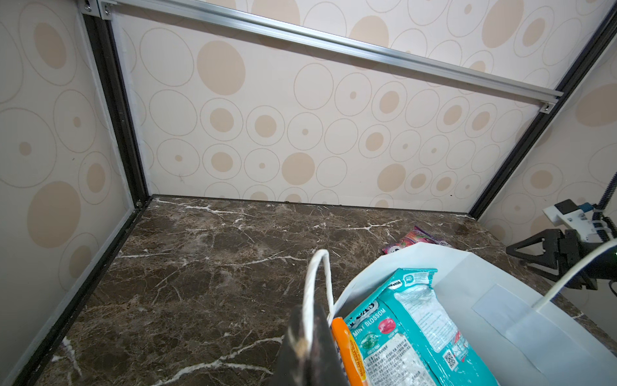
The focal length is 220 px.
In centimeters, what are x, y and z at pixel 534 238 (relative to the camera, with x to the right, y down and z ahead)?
(43.6, 8.1, 42.4)

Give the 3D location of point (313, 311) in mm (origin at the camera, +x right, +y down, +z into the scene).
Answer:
(2, 43, 85)

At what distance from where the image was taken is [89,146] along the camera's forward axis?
1.410 feet

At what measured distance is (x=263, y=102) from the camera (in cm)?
55.9

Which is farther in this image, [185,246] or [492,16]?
[492,16]

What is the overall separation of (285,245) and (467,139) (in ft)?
2.247

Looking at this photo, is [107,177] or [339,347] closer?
[339,347]

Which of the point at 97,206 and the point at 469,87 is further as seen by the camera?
the point at 469,87

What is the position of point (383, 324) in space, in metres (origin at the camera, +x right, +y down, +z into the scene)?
(0.072, 0.119, 0.211)

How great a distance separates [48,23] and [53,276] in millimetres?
381

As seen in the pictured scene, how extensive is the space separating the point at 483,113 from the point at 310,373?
88.0cm

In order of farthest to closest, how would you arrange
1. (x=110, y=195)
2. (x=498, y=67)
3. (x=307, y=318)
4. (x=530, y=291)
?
1. (x=498, y=67)
2. (x=110, y=195)
3. (x=530, y=291)
4. (x=307, y=318)

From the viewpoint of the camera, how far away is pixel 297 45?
505 millimetres

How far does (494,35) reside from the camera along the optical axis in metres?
0.570

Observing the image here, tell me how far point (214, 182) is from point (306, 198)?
29.5 cm

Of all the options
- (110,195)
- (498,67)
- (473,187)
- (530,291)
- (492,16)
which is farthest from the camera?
(473,187)

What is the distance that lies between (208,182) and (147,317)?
362 mm

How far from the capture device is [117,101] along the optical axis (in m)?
0.466

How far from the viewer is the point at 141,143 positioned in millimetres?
552

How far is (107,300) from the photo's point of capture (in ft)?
1.204

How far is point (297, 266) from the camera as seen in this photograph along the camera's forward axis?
1.652 feet

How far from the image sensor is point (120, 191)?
0.547m

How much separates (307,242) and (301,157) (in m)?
0.241
